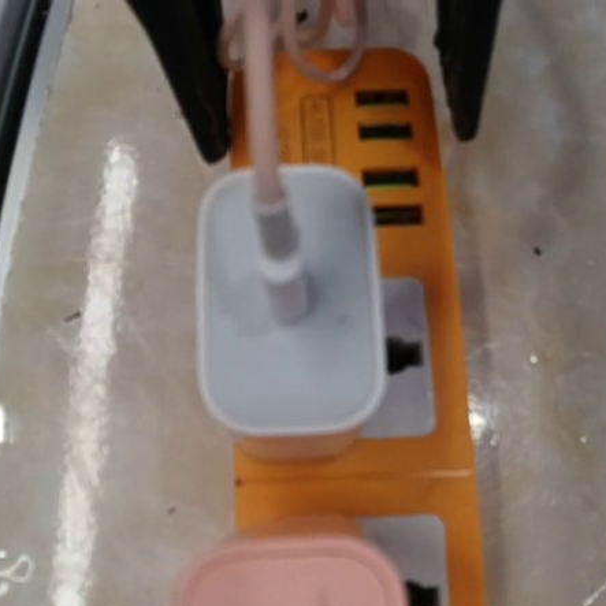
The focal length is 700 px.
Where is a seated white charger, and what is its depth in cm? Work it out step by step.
Pixel: (297, 386)
Opposite edges: (198, 316), (382, 309)
Apparent span = √((382 - 198)² + (316 - 309)²) = 184 px
Real span ≈ 2.7 cm
Distance = focal length · real span / apparent span = 700 · 2.7 / 184 = 10.3 cm
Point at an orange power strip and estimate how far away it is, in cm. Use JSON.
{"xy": [367, 126], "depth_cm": 15.7}
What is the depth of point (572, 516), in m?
0.162
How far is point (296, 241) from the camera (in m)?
0.091
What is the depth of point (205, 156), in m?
0.152
